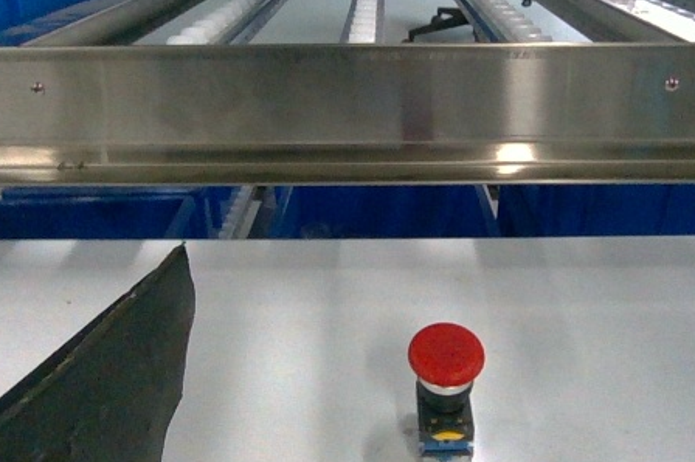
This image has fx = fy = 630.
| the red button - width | 3.7 cm |
